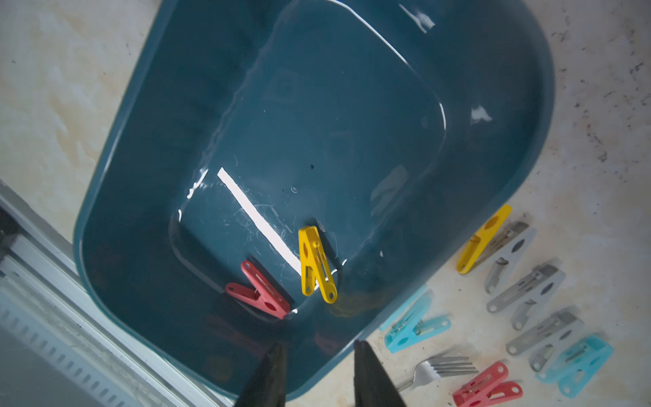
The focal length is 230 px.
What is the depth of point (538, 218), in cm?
16.8
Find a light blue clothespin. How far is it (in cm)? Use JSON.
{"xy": [584, 358], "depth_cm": 19.0}
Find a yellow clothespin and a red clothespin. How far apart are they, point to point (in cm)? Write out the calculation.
Yellow clothespin: at (315, 269), depth: about 17.9 cm
Red clothespin: at (265, 298), depth: about 19.1 cm
Difference across the image: about 4.9 cm
Depth difference = 19.1 - 17.9 = 1.2 cm
Total distance = sqrt(difference across the image^2 + depth difference^2) = sqrt(4.9^2 + 1.2^2) = 5.0 cm
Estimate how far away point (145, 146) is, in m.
0.13
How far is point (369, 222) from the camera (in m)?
0.17
